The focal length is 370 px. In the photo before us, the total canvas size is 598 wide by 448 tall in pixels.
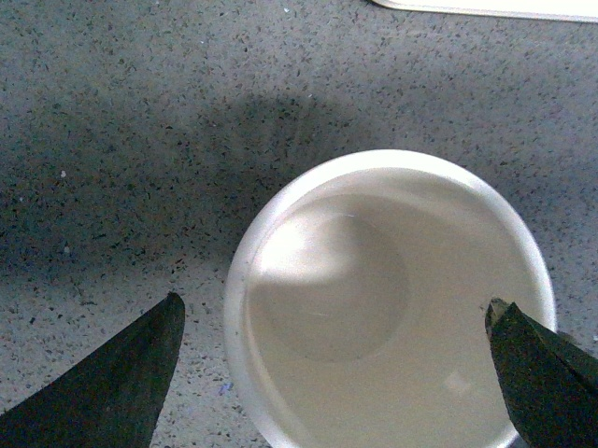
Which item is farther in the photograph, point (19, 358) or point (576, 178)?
point (576, 178)

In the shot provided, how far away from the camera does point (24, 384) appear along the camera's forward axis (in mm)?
157

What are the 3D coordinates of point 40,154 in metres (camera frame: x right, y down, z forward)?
(-0.117, -0.034, 0.167)

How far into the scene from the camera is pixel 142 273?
6.59 inches

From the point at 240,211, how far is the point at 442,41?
139 mm

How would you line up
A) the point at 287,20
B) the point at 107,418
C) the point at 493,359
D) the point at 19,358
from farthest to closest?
the point at 287,20 > the point at 19,358 > the point at 493,359 > the point at 107,418

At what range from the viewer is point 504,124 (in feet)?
0.64

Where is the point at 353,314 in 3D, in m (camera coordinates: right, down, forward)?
(0.026, 0.039, 0.173)

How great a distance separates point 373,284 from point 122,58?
6.25 inches

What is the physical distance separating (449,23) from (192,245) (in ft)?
0.58

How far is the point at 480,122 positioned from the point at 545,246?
7.3 cm

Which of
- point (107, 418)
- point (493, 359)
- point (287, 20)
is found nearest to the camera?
point (107, 418)

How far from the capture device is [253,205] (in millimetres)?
175

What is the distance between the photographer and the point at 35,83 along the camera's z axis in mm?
169

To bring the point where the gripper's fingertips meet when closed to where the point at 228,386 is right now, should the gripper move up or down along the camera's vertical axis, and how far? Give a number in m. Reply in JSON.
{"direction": "down", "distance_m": 0.049}

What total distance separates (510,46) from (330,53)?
10.0 centimetres

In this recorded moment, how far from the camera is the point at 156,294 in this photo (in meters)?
0.17

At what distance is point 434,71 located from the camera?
0.630 ft

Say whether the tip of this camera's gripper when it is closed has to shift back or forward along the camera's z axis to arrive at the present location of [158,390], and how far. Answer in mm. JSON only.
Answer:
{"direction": "back", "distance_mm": 20}

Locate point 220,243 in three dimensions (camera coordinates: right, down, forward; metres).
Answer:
(-0.036, 0.006, 0.171)

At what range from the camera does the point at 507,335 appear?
88mm

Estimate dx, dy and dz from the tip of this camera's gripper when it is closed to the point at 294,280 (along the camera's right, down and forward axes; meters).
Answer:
(-0.011, 0.002, 0.071)

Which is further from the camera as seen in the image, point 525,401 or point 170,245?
point 170,245

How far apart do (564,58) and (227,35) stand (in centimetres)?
18.2

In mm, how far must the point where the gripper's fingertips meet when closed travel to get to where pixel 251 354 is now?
26

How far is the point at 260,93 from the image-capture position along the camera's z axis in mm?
179
